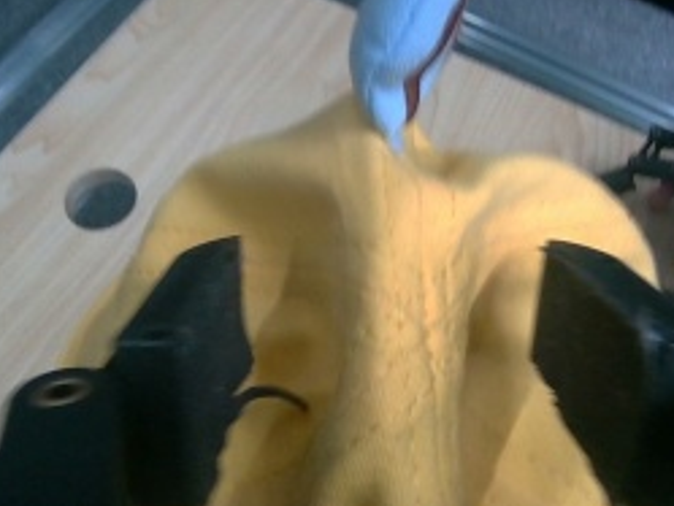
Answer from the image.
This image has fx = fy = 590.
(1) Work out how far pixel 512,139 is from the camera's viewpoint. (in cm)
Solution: Around 44.8 cm.
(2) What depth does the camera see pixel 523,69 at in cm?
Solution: Around 126.9 cm.
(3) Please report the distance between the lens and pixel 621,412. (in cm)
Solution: Around 7.9 cm.
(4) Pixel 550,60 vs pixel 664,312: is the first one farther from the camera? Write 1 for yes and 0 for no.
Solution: 1
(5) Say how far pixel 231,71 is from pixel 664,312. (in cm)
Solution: Around 42.7 cm.
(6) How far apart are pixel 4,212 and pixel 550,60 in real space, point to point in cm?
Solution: Around 118.8 cm.
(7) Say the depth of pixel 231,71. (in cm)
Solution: Around 45.8 cm.
